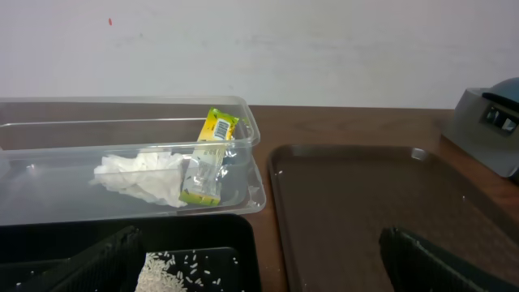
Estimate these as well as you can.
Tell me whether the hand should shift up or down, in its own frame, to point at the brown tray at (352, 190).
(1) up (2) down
2
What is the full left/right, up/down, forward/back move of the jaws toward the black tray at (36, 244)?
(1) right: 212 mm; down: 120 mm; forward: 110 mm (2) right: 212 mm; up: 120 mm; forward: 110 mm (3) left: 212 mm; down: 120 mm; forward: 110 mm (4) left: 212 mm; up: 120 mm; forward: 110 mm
3
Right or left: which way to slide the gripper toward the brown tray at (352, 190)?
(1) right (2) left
1
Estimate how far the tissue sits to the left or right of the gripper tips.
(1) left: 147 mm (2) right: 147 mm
1
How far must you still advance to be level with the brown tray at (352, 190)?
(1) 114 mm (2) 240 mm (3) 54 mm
2
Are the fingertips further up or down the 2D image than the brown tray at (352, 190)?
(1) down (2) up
1
